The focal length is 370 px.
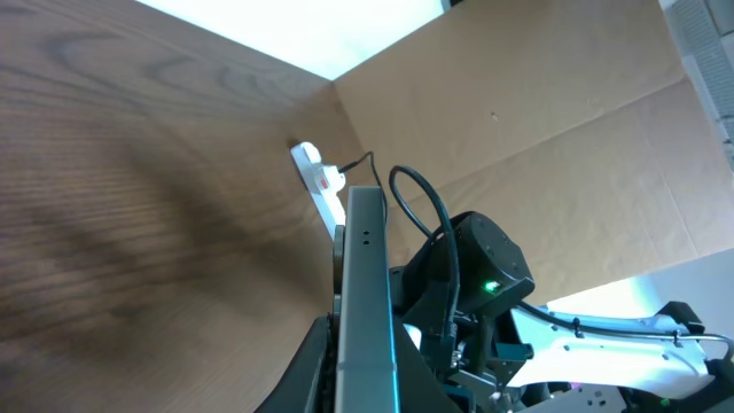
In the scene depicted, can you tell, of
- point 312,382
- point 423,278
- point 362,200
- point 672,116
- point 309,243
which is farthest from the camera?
point 672,116

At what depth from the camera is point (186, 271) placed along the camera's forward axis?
1.228 ft

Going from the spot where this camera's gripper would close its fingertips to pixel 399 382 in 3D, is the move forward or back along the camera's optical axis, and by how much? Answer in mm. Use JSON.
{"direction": "back", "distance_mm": 31}

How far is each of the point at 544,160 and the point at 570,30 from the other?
0.307 meters

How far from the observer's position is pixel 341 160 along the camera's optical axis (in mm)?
909

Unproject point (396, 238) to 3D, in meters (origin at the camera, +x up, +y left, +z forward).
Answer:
(-0.084, -0.071, 1.004)

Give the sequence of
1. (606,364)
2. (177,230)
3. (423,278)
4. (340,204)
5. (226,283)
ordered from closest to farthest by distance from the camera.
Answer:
(423,278) < (606,364) < (177,230) < (226,283) < (340,204)

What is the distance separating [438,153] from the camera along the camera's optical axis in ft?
3.337

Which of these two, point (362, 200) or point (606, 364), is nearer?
point (362, 200)

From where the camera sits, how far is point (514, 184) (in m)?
0.963

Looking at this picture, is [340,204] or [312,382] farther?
[340,204]

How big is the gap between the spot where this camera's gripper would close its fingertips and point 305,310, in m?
0.457

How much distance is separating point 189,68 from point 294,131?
0.249 m

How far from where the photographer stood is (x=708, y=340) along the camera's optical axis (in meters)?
0.330

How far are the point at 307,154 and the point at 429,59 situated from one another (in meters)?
0.510

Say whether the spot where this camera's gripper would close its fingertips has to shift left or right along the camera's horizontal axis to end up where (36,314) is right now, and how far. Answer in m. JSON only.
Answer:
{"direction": "left", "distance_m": 0.225}

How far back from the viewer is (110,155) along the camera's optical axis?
0.350 meters

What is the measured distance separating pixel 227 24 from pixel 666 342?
2.362 ft

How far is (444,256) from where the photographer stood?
25.1cm

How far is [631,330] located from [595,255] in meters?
0.685

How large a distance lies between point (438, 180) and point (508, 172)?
18.2 centimetres

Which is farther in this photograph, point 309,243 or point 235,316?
point 309,243

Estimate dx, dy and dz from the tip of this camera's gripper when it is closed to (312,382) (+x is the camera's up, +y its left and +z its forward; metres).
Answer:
(0.003, 0.009, -0.031)

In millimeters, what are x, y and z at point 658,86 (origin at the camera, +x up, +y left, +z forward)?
(270, -650, 827)

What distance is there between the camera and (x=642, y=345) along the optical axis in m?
0.316

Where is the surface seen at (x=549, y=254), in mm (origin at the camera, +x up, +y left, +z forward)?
(-122, -465, 956)

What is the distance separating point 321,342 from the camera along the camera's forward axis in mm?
79
